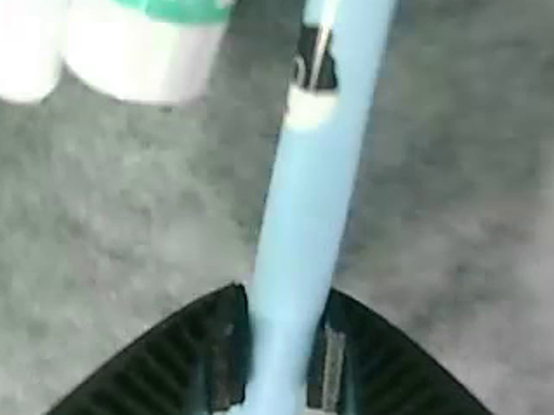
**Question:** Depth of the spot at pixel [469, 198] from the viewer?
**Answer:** The spot at pixel [469, 198] sits about 12.9 centimetres away.

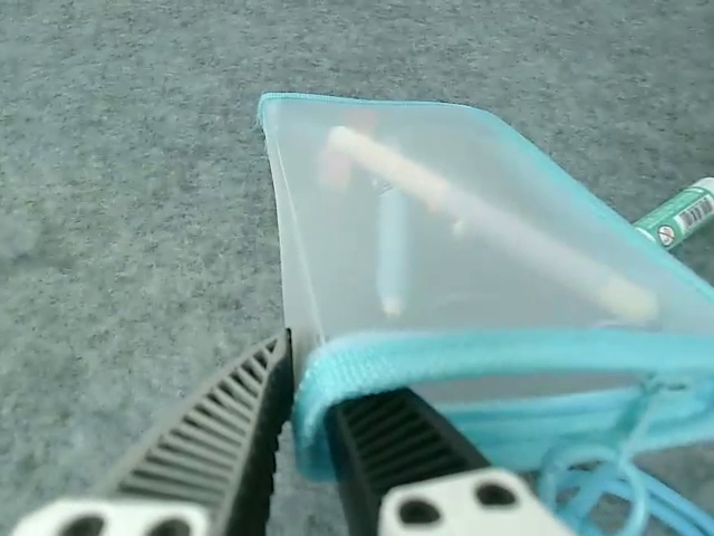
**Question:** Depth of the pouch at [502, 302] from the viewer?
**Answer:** The pouch at [502, 302] sits about 19.8 centimetres away.

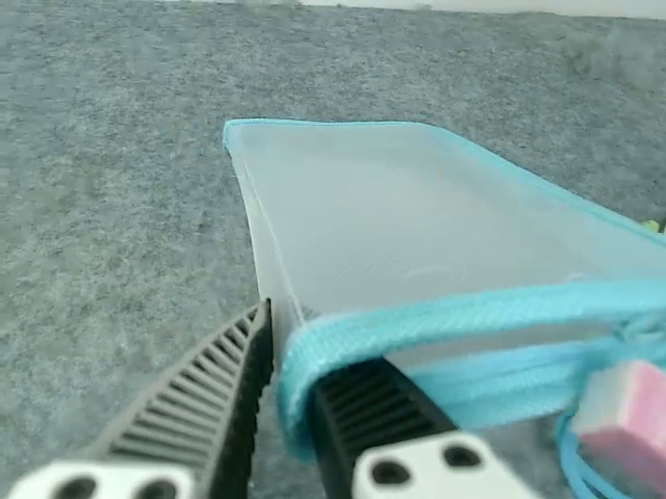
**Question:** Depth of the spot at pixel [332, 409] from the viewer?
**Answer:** The spot at pixel [332, 409] sits about 8.9 centimetres away.

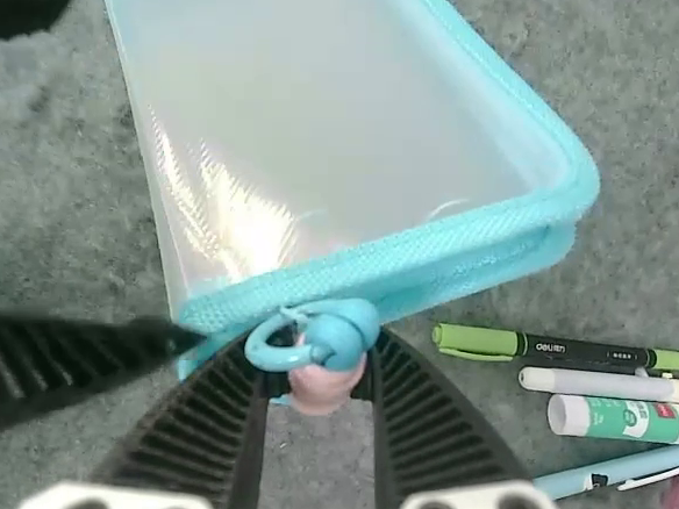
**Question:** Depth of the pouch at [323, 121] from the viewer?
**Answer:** The pouch at [323, 121] sits about 22.0 centimetres away.

